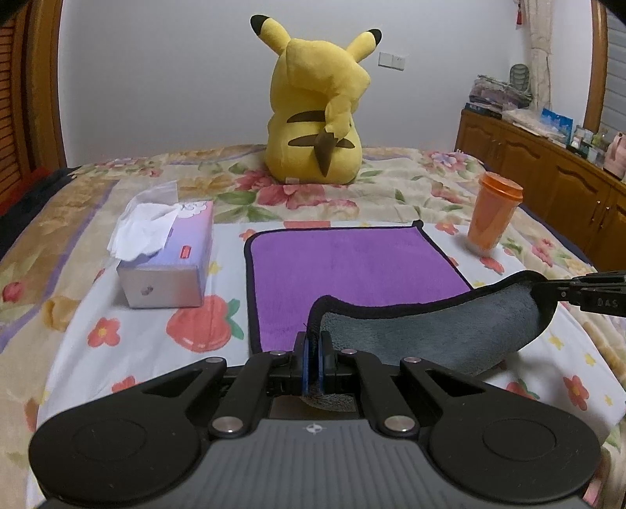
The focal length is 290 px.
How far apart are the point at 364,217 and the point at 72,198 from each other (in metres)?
0.643

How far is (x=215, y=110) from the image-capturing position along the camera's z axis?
1.327m

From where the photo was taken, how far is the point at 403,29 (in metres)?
1.211

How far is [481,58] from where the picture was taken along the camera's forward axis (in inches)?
52.70

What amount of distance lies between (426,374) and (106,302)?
33.4cm

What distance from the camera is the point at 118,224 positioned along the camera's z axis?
26.2 cm

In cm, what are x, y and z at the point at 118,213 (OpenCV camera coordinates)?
(-39.1, -11.4, 47.1)

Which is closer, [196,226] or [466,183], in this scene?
[196,226]

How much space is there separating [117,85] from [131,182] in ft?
3.652

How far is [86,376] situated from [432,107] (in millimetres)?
2043

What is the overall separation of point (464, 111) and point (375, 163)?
1345 millimetres

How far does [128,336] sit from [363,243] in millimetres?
335

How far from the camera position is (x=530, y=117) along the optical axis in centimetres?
116.1

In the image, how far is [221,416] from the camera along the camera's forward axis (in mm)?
61

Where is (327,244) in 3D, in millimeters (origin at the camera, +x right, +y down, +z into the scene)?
(16, -37, 414)

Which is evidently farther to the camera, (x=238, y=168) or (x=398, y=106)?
(x=398, y=106)

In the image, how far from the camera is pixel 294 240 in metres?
0.413

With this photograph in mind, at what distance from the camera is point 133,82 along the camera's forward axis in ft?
3.549

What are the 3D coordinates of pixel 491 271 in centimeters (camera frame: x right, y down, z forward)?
(28.6, 0.1, 41.4)

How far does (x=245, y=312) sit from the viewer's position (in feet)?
0.969

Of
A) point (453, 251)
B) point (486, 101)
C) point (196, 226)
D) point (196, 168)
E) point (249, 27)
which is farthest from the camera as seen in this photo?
point (486, 101)

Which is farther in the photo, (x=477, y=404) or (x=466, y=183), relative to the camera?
(x=466, y=183)

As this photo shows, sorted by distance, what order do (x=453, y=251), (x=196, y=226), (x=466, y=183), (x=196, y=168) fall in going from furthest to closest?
(x=466, y=183)
(x=196, y=168)
(x=453, y=251)
(x=196, y=226)
